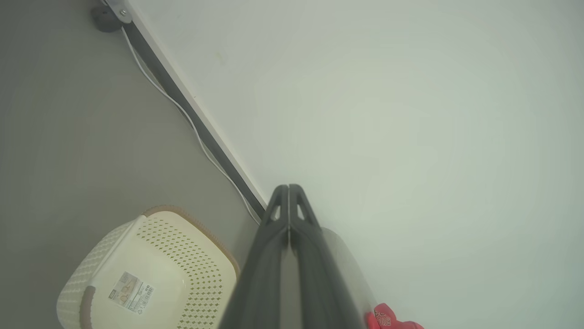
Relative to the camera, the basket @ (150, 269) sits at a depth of 0.487 metres.
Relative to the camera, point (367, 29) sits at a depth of 0.514 metres.
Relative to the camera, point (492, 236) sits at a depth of 0.817 metres.
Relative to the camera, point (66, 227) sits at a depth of 0.380 metres.
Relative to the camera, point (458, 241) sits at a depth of 0.867 metres.
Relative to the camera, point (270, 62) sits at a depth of 0.598 metres.
